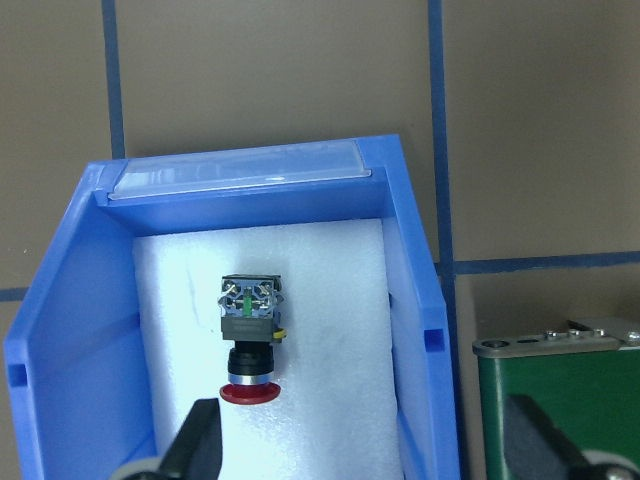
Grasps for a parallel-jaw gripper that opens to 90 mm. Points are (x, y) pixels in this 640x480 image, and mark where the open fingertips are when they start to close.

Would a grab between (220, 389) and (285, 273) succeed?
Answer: No

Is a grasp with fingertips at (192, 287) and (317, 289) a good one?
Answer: Yes

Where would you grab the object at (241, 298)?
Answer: [[214, 331], [302, 335]]

